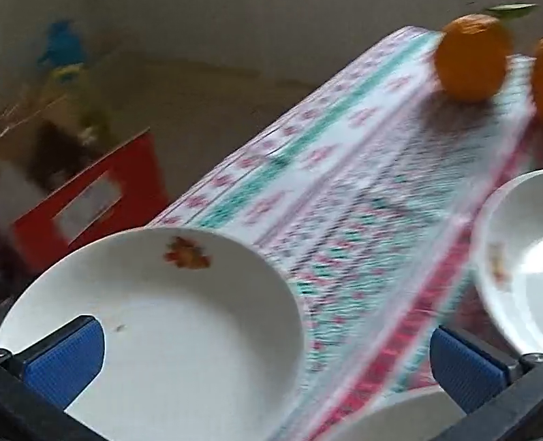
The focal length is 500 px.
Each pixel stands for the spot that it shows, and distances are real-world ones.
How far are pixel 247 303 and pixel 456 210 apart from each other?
166 millimetres

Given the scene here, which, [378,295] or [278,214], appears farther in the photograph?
[278,214]

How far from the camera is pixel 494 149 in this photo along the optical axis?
15.49 inches

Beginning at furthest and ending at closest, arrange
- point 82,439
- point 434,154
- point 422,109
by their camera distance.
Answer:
1. point 422,109
2. point 434,154
3. point 82,439

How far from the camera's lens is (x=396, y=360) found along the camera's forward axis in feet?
0.88

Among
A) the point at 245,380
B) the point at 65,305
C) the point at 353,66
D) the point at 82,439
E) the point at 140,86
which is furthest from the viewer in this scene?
the point at 140,86

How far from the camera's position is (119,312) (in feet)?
1.02

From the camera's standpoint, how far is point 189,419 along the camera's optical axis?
256 millimetres

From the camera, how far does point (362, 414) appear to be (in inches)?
8.40

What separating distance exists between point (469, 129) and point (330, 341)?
244mm

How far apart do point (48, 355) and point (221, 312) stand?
200 mm

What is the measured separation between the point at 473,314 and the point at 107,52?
1.79 meters

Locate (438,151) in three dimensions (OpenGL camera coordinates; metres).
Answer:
(0.138, 0.056, -0.400)

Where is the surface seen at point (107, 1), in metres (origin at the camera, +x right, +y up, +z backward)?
(-0.598, 0.797, -1.662)

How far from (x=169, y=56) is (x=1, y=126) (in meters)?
0.68

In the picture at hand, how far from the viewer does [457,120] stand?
43.0cm

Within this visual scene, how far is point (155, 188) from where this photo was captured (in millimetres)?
948

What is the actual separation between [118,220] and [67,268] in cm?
62.2

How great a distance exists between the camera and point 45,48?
1.58 m

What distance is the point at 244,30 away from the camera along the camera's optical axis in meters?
1.41

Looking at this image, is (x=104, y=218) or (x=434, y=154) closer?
(x=434, y=154)

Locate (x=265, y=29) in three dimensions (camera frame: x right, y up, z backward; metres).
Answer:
(-0.017, 0.539, -1.363)

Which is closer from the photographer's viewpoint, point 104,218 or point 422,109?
point 422,109
